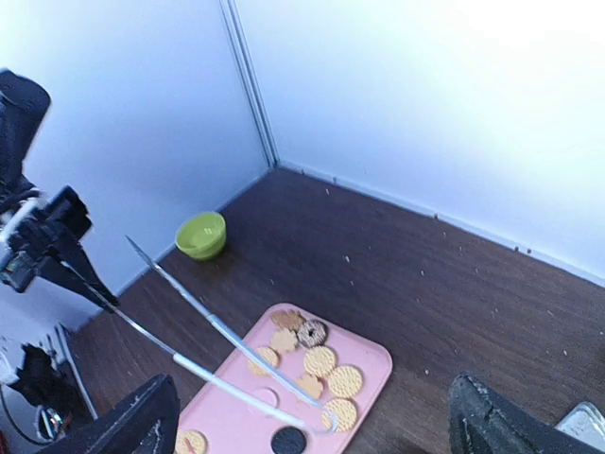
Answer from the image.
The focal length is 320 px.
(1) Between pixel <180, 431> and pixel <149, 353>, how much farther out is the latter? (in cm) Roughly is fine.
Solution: 12 centimetres
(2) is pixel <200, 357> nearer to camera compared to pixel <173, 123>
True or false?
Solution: true
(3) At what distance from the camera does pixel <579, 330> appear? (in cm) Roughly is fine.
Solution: 36 centimetres
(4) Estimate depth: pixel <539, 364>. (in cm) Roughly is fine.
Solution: 35 centimetres
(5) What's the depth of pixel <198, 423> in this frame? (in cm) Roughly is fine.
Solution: 40 centimetres
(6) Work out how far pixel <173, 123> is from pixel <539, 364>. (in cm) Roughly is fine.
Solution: 83 centimetres
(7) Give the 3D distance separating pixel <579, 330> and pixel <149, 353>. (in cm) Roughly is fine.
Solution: 74 centimetres
